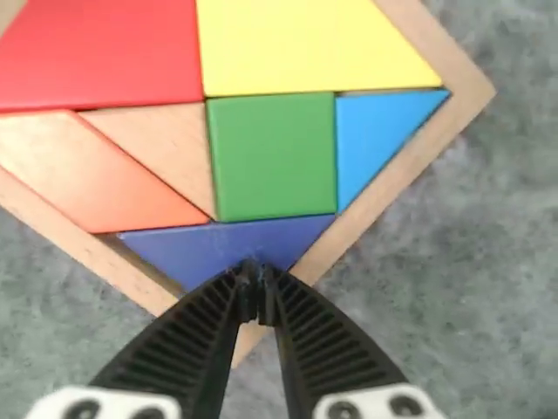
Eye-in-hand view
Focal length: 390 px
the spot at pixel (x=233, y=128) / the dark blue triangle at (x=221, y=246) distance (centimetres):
3.6
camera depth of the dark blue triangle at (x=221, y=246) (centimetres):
12.0
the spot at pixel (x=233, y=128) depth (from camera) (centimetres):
11.0
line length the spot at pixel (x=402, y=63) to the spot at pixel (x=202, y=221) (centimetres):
7.2
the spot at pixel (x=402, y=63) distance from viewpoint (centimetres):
11.1
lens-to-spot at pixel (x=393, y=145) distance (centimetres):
11.8
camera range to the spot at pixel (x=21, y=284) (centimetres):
12.7
